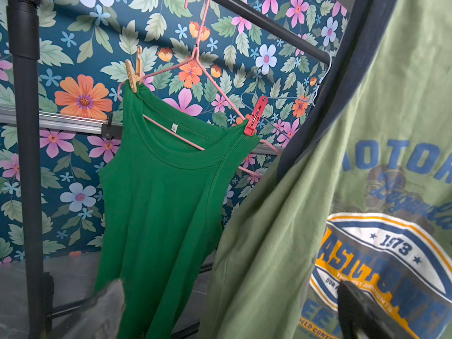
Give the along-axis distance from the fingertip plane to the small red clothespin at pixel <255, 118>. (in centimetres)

25.6

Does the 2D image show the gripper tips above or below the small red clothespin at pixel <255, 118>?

below

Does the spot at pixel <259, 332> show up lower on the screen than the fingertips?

yes

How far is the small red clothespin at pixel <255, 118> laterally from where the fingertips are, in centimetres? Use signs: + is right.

3.1

